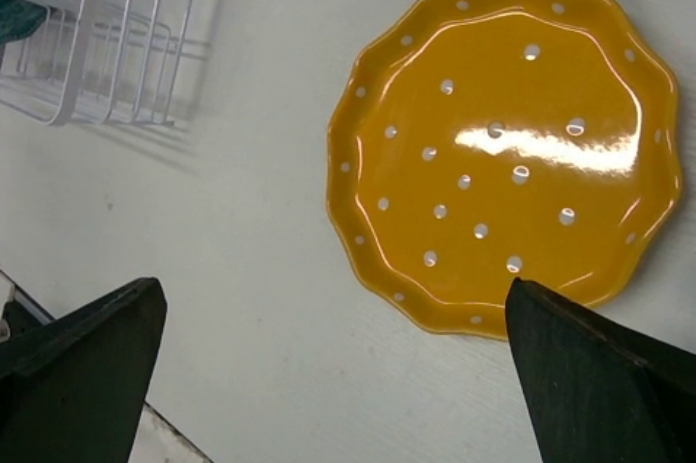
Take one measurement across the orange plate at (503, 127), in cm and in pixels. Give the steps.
Actual span: about 18.9 cm
Opposite edges: (329, 155), (676, 155)
Span in pixels = 676 - 329 = 347 px
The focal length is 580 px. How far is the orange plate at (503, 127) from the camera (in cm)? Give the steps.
Distance = focal length * actual span / span in pixels = 580 * 18.9 / 347 = 31.6 cm
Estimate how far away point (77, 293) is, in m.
0.560
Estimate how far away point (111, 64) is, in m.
0.550
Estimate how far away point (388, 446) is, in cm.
34.9
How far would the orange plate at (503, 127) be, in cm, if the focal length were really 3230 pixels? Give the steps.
Distance = focal length * actual span / span in pixels = 3230 * 18.9 / 347 = 175.9 cm
